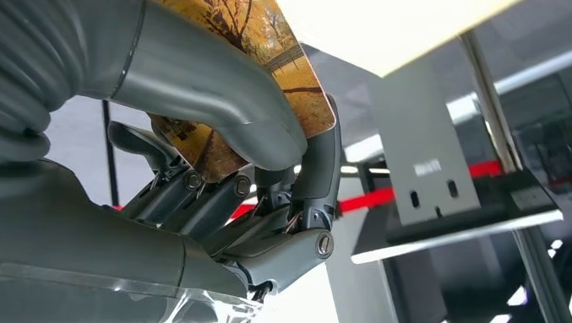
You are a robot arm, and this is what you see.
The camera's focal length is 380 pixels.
how far away is the spot at pixel column 406, row 110 from the camera in this shot
Round it.
Roughly 101 centimetres.
What is the depth value of the spot at pixel column 411, row 172? Round it.
Roughly 96 centimetres.
How far off is the spot at pixel column 411, row 172 from the spot at pixel column 433, row 124? Round it.
Roughly 14 centimetres.
Work out how far the spot at pixel column 405, row 113 is from the camera's viewpoint. Round it.
Roughly 101 centimetres.
Find the distance between the spot at pixel column 416, row 191 and the camera. Round it.
Roughly 95 centimetres.
i need the depth for the spot at pixel column 439, row 190
Round it.
Roughly 92 centimetres.
